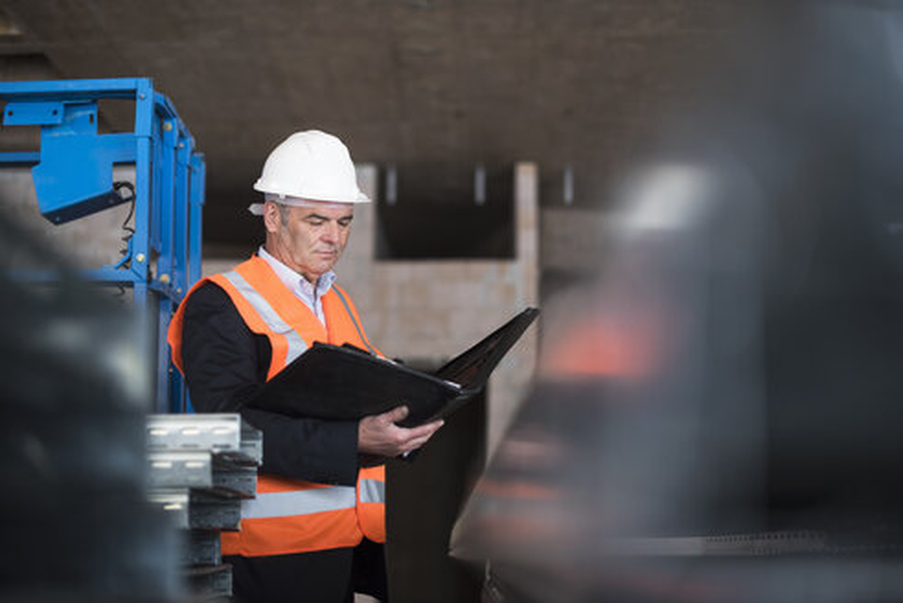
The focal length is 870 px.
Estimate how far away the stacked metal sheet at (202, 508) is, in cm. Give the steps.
Endpoints: (215, 414), (215, 602)
True size ≈ 34.1 cm
Size in the image = 602 - 414 = 188 px
Depth = focal length · true size / size in the image = 870 · 34.1 / 188 = 157.8 cm
